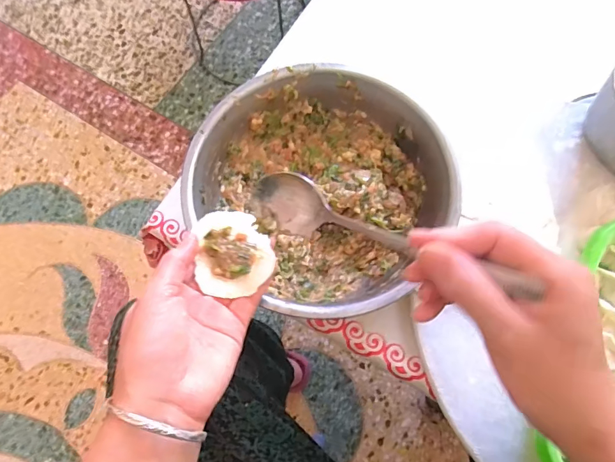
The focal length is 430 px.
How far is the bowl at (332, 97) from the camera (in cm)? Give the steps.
Edge pixels: (180, 190), (462, 190)
True span ≈ 26.7 cm
Span in the image = 462 − 180 = 282 px
Distance = focal length × true span / span in the image = 430 × 26.7 / 282 = 40.7 cm
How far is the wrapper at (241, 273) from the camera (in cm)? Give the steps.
Edge pixels: (233, 211), (233, 298)
True span ≈ 6.8 cm
Span in the image = 298 − 211 = 87 px
Distance = focal length × true span / span in the image = 430 × 6.8 / 87 = 33.6 cm
